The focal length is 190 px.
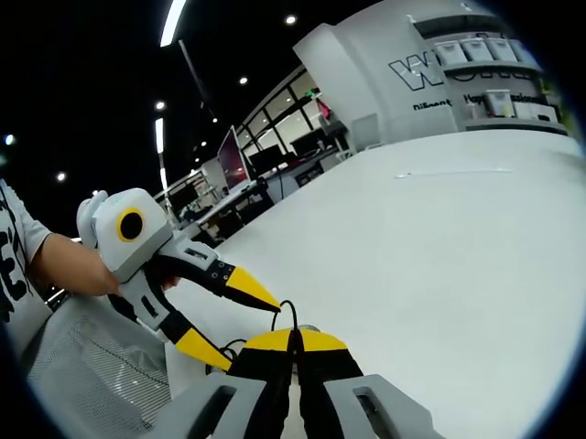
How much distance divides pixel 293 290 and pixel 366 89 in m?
2.320

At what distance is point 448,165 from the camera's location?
12.59 inches

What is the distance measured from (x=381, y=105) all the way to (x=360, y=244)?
2.142m

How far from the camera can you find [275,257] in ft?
1.078

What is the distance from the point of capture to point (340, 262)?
0.234 metres

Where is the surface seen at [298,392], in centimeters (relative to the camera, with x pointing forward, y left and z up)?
(10.9, -0.2, -12.1)

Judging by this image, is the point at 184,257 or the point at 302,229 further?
the point at 302,229

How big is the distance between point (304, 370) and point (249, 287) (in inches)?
3.52

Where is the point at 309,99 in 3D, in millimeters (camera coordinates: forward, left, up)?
(2764, -244, 2313)

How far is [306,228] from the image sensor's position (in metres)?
0.378

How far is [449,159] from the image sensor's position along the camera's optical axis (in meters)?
0.341

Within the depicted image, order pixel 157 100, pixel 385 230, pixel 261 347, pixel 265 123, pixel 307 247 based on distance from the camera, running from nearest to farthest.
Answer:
1. pixel 261 347
2. pixel 385 230
3. pixel 307 247
4. pixel 157 100
5. pixel 265 123

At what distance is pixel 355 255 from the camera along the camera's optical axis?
0.231 m

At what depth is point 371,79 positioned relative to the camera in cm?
151.4

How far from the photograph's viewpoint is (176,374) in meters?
0.161

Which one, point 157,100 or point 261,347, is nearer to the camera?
point 261,347

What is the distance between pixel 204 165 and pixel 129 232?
5032mm
